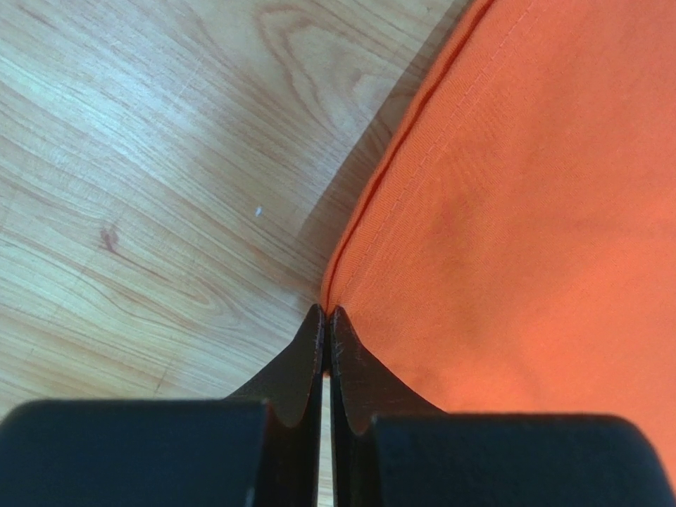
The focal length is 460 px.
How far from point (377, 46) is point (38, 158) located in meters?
0.101

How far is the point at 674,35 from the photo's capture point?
146 millimetres

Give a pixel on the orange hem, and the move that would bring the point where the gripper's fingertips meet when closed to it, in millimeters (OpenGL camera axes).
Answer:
(381,179), offset (17, 44, 1)

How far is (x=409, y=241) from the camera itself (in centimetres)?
15.9

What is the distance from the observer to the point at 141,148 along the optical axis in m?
0.130

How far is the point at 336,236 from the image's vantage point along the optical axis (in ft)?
0.504

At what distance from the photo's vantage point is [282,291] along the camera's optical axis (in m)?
0.159

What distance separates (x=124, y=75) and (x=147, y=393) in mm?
110

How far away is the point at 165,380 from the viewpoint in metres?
0.165

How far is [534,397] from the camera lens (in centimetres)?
20.8

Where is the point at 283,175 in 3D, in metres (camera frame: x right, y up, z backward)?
(-0.017, 0.024, -0.142)

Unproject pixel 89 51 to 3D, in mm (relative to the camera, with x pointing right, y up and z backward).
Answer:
(-65, 53, -117)

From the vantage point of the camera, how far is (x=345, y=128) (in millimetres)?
139

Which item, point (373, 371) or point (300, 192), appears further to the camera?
point (300, 192)

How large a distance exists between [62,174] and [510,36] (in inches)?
5.41

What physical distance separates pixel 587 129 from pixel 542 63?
0.098 ft

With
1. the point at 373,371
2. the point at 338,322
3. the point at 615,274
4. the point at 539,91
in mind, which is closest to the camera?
the point at 373,371

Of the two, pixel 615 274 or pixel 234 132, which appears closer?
pixel 234 132
